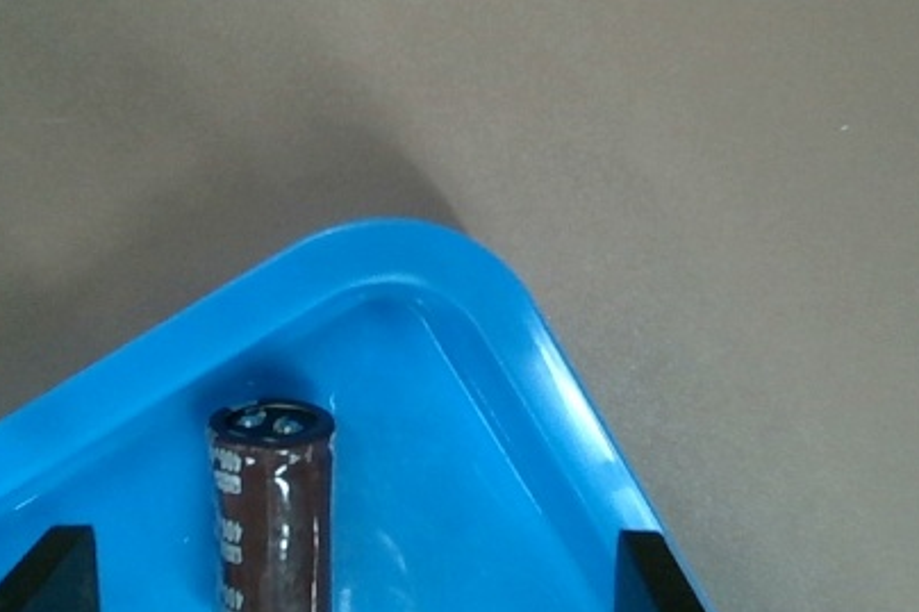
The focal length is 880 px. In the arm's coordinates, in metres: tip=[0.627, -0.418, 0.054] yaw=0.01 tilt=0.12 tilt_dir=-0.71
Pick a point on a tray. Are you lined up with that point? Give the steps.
Tray: pixel (487, 494)
Where the gripper would land: (349, 452)
Gap right in the image ≈ 0.035 m
Gap up in the image ≈ -0.013 m
Image right, in the arm's axes = (cos(yaw), sin(yaw)) = (cos(0.01), sin(0.01)) = (1.000, 0.010)
Image up, in the arm's axes = (-sin(yaw), cos(yaw)) = (-0.010, 1.000)
Move = gap right × image right + gap up × image up = 0.035 × (1.000, 0.010) + (-0.013) × (-0.010, 1.000) = (0.035, -0.013) m
Target = tip + move = (0.627, -0.418) + (0.035, -0.013) = (0.662, -0.431) m
Length of the move = √(0.035² + (-0.013)²) = 0.037 m
Lined up (within 0.02 m)? 0.037 ≥ 0.02, so no
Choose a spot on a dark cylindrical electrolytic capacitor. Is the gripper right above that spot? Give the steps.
Dark cylindrical electrolytic capacitor: pixel (271, 449)
Where the gripper would land: (349, 452)
Gap right in the image ≈ -0.017 m
Gap up in the image ≈ 0.014 m
Image right, in the arm's axes = (cos(yaw), sin(yaw)) = (cos(0.01), sin(0.01)) = (1.000, 0.010)
Image up, in the arm's axes = (-sin(yaw), cos(yaw)) = (-0.010, 1.000)
Move = gap right × image right + gap up × image up = -0.017 × (1.000, 0.010) + 0.014 × (-0.010, 1.000) = (-0.017, 0.014) m
Target = tip + move = (0.627, -0.418) + (-0.017, 0.014) = (0.610, -0.404) m
Length of the move = √((-0.017)² + 0.014²) = 0.022 m
Lined up (within 0.02 m)? 0.022 ≥ 0.02, so no
